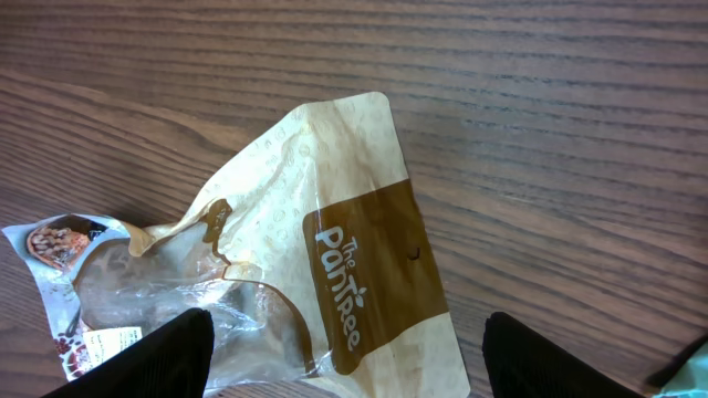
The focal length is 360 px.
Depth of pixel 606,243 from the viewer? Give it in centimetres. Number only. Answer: 16.0
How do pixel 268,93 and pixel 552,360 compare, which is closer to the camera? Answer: pixel 552,360
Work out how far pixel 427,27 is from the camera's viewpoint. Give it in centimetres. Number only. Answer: 16.8
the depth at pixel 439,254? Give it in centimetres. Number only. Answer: 17.6
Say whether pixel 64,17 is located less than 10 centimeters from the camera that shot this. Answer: no
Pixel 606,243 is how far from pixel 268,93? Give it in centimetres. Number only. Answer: 17.7
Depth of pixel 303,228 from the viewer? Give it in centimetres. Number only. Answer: 15.0
